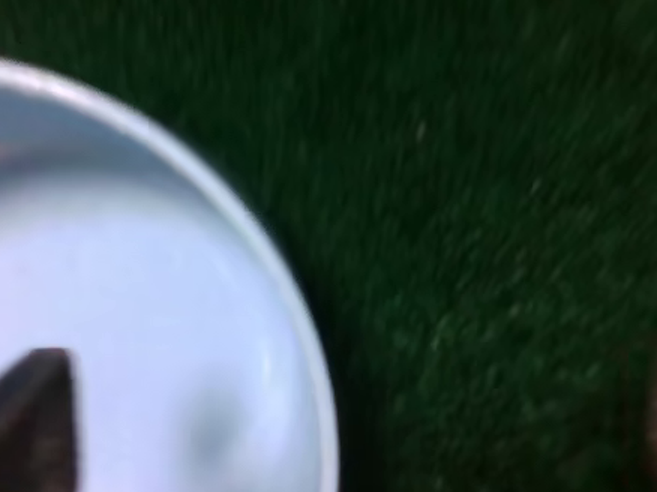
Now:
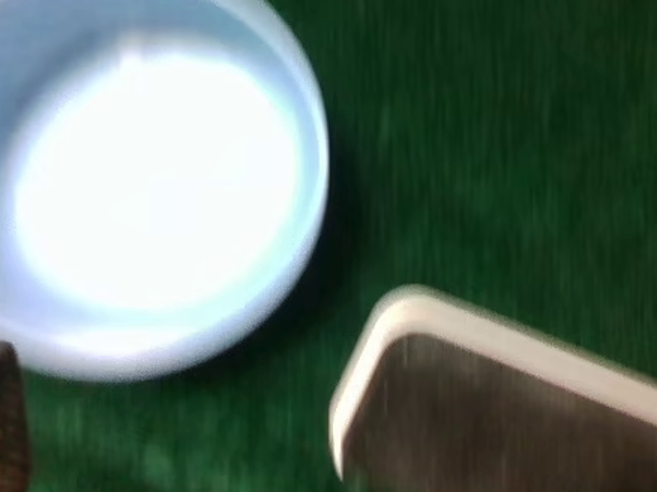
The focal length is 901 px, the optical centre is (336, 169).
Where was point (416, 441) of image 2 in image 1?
out of view
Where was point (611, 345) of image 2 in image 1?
out of view
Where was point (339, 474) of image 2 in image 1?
out of view
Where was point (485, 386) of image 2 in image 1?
out of view
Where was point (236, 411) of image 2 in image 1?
out of view
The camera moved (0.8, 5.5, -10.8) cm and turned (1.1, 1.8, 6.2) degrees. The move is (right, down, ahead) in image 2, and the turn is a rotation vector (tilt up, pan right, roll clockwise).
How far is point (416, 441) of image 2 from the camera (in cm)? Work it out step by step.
Match in image 1: out of view, so can't triangulate
Depth ≈ 27.3 cm
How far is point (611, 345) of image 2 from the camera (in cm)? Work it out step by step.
Match in image 1: out of view, so can't triangulate
Depth ≈ 30.0 cm
